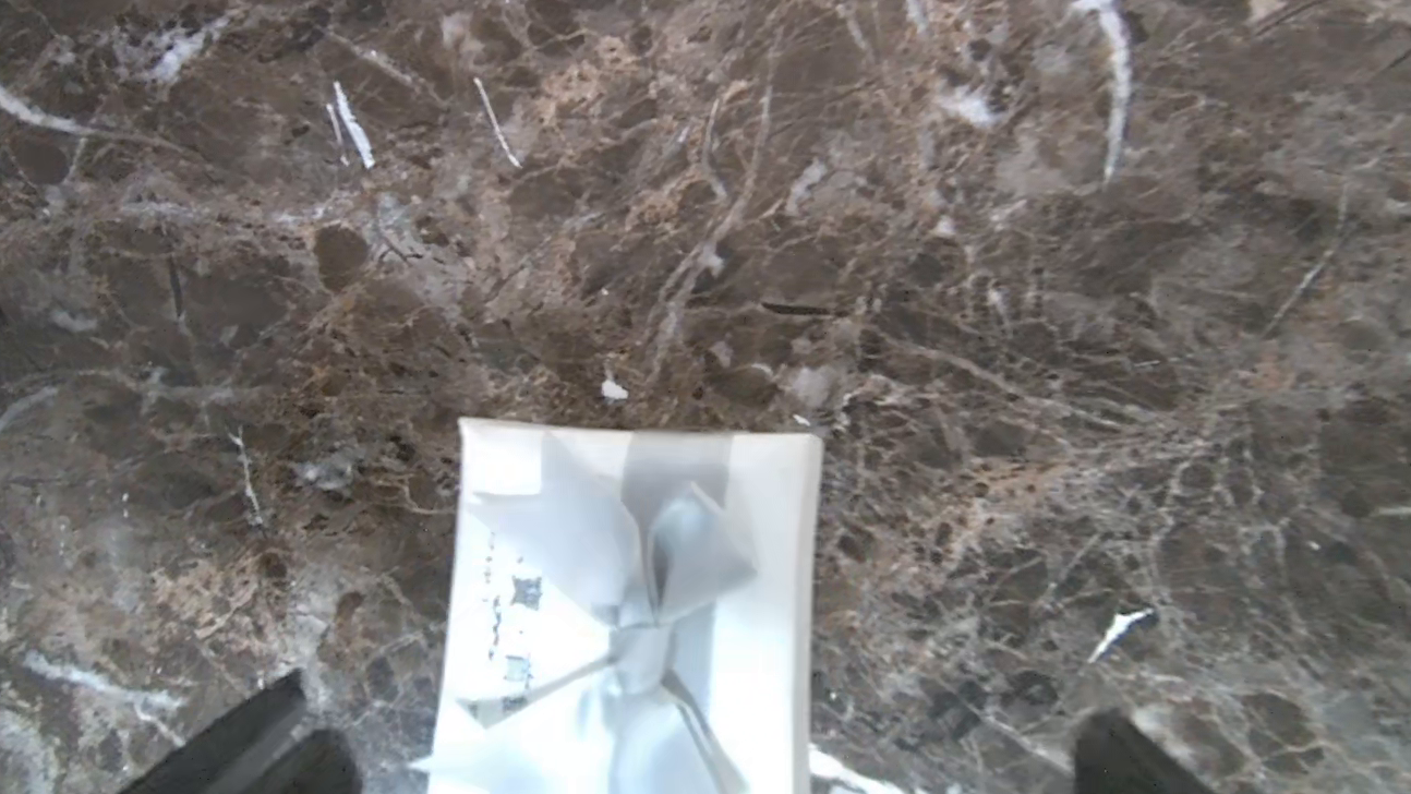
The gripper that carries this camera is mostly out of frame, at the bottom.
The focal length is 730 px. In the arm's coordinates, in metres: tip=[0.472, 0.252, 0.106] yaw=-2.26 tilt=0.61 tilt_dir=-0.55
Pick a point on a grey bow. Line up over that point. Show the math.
Grey bow: at (631, 647)
Going straight down, the gripper lands at: (741, 656)
Error right in the picture ≈ -0.022 m
Error up in the picture ≈ 0.001 m
Picture right, in the arm's axes = (cos(yaw), sin(yaw)) = (cos(-2.26), sin(-2.26)) = (-0.636, -0.772)
Picture up, in the arm's axes = (-sin(yaw), cos(yaw)) = (0.772, -0.636)
Move = error right * picture right + error up * picture up = -0.022 * (-0.636, -0.772) + 0.001 * (0.772, -0.636) = (0.015, 0.016) m
New position = tip + move = (0.472, 0.252) + (0.015, 0.016) = (0.487, 0.268) m
Length of the move = sqrt(0.015^2 + 0.016^2) = 0.022 m
Lined up already (within 0.02 m)? 0.022 >= 0.02, so no
